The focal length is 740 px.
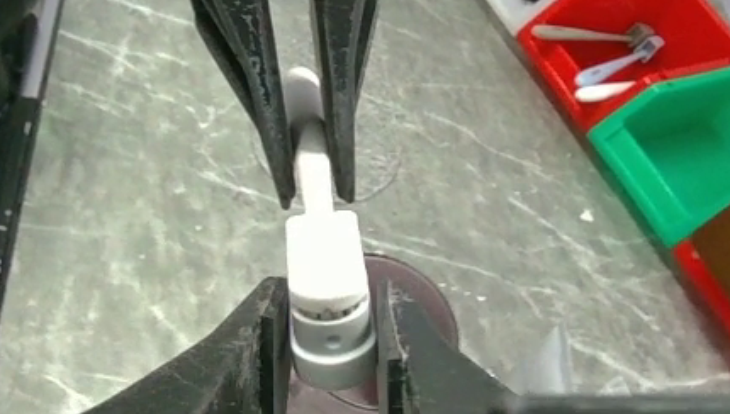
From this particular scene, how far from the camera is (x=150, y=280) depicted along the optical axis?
1.597ft

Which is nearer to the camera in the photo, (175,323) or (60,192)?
(175,323)

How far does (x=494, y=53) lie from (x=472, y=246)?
0.228 m

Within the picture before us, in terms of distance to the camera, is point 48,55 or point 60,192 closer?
point 60,192

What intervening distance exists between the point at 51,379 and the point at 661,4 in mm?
634

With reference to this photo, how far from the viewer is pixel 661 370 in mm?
542

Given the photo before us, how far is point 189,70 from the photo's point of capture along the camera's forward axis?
0.598 meters

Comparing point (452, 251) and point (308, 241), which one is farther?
point (452, 251)

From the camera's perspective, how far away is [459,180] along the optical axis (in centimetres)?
59.9

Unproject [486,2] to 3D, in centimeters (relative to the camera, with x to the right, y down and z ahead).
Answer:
(11.7, -19.7, 70.8)

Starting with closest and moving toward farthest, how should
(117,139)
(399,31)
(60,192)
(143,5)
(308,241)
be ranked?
1. (308,241)
2. (60,192)
3. (117,139)
4. (143,5)
5. (399,31)

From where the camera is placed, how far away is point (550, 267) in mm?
573

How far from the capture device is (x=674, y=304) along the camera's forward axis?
0.580 meters

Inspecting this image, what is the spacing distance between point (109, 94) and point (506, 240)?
1.075ft

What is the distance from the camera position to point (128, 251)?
19.45 inches

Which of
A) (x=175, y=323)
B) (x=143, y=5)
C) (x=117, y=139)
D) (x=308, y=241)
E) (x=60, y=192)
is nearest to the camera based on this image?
(x=308, y=241)

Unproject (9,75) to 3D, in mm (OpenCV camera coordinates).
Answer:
(-251, -93, 518)

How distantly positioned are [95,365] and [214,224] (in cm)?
12.7

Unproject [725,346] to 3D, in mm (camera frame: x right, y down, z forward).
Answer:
(280, 109, 569)

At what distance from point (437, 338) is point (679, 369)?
50.5 centimetres

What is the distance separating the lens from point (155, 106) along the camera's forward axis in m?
0.570

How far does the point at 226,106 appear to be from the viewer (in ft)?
1.926

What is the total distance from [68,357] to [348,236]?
1.195ft
